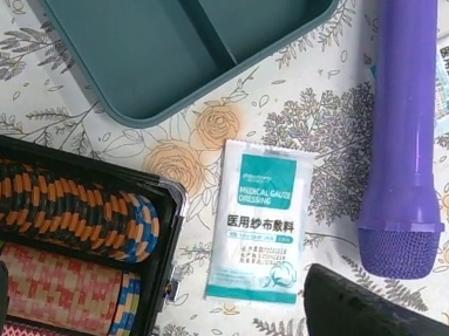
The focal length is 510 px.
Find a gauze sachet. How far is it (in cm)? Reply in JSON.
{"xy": [253, 274], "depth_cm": 32.3}
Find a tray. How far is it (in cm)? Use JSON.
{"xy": [178, 0], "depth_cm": 30.7}
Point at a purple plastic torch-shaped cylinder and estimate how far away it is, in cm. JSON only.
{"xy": [399, 225], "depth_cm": 28.5}
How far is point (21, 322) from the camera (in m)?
0.293
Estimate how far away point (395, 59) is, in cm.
29.5
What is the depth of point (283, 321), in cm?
33.1
